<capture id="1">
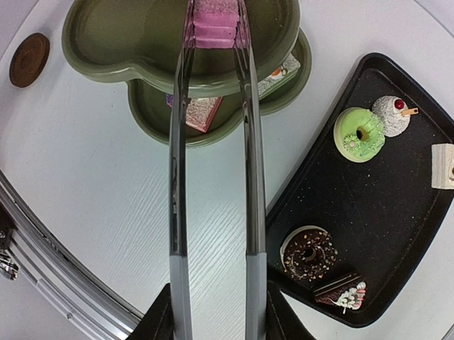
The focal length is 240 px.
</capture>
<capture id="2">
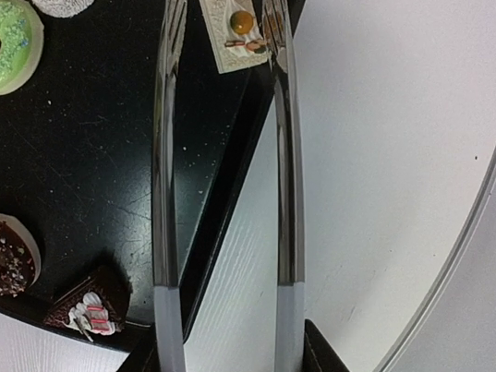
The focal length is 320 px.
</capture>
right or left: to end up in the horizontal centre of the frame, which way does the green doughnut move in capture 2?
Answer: Right
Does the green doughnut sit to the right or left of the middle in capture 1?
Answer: Right
